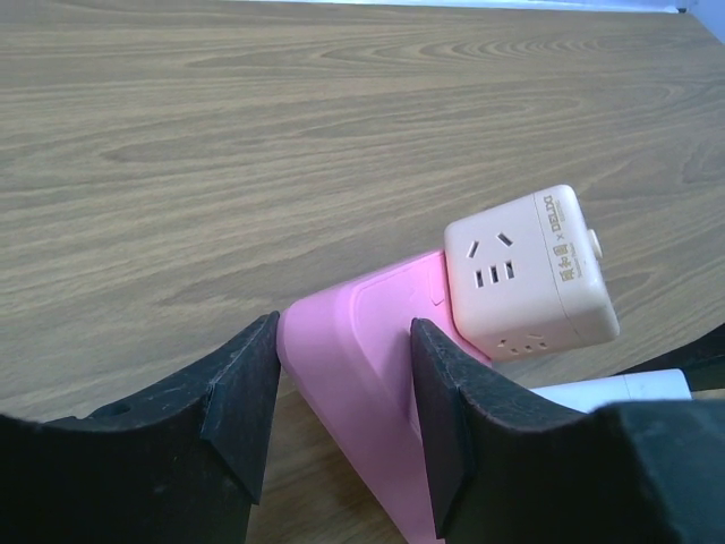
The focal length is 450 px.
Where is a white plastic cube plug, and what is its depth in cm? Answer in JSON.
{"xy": [529, 295], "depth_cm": 16.6}
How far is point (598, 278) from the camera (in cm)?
15.9
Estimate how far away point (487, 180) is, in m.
0.31
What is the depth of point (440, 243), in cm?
27.2
